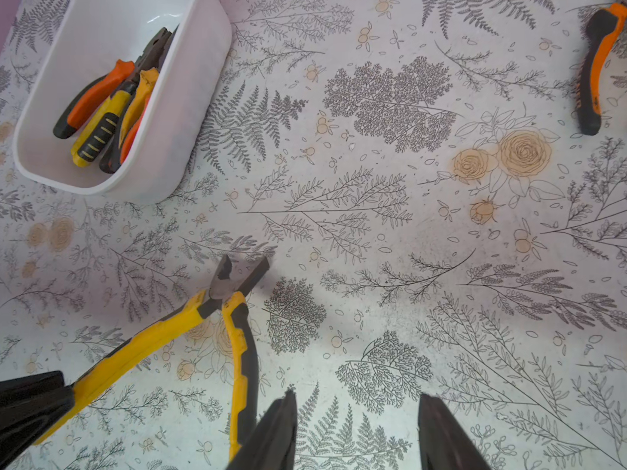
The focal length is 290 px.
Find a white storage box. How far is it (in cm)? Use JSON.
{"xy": [106, 31], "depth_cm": 33.3}
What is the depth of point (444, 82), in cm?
25.9
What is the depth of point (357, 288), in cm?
24.6
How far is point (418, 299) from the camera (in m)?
0.232
